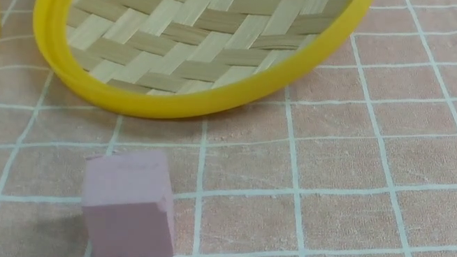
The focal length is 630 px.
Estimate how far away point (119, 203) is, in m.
0.26
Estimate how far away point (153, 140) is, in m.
0.35
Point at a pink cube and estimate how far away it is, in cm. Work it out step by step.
Location: (128, 197)
Opposite edges: (82, 210), (172, 203)
Apparent size = √((172 - 82)² + (210 - 203)²) = 90 px
True size ≈ 3.7 cm
Depth = focal length × true size / apparent size = 630 × 3.7 / 90 = 25.9 cm
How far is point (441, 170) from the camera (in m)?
0.33
